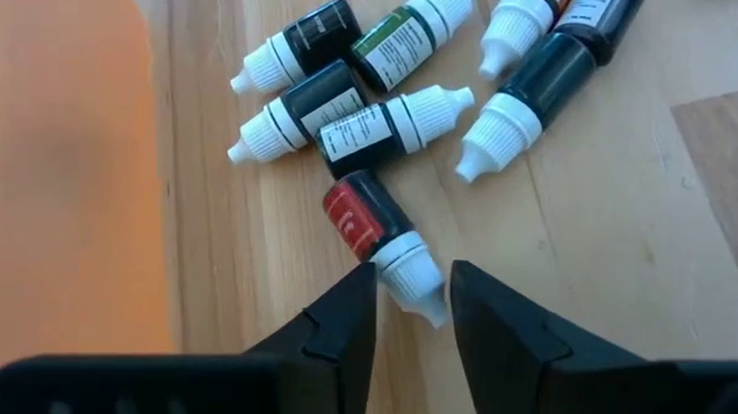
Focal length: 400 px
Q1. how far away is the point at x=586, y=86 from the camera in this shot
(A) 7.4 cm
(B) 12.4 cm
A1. (B) 12.4 cm

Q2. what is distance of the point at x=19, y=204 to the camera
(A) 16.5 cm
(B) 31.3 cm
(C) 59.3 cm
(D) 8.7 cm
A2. (A) 16.5 cm

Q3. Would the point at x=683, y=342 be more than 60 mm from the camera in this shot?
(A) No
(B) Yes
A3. (B) Yes

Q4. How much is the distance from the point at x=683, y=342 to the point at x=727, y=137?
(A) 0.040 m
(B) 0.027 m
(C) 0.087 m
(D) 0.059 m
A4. (D) 0.059 m

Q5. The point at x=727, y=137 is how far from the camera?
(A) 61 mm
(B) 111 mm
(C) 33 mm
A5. (B) 111 mm

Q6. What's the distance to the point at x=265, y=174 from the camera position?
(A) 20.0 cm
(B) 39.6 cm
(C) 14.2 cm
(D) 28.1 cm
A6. (C) 14.2 cm

